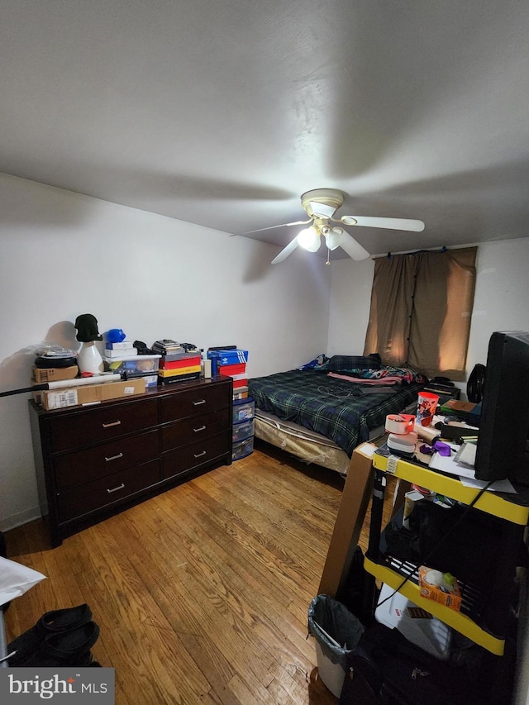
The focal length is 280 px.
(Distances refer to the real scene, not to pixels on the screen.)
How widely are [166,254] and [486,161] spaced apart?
233 centimetres

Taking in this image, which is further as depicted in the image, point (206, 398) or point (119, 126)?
point (206, 398)

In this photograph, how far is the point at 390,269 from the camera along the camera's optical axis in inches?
150

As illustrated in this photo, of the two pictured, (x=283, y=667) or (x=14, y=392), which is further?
(x=14, y=392)

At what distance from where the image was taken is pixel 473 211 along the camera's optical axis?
2.26 m

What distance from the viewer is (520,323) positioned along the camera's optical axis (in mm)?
3062

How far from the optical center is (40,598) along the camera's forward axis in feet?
4.62

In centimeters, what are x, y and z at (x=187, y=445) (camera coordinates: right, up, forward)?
(-64, -78, 233)

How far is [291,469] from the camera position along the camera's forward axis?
268 cm

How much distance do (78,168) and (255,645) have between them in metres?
2.66

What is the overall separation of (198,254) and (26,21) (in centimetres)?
196

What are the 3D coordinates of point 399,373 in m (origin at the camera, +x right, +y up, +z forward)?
(1.67, -0.27, 3.47)

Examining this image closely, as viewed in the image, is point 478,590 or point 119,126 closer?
point 478,590

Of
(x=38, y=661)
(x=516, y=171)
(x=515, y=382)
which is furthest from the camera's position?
(x=516, y=171)

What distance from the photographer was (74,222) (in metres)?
2.03

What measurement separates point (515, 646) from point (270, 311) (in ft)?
10.3

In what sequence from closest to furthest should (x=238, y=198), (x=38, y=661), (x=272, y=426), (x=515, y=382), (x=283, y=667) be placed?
(x=515, y=382), (x=38, y=661), (x=283, y=667), (x=238, y=198), (x=272, y=426)

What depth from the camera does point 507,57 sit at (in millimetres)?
889

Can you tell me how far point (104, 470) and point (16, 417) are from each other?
695 mm

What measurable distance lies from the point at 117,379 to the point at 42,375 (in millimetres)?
423

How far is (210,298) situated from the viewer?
2938mm

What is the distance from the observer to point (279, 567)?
1.62 m

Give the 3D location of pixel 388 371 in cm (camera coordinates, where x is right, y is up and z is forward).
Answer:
(156, -24, 352)
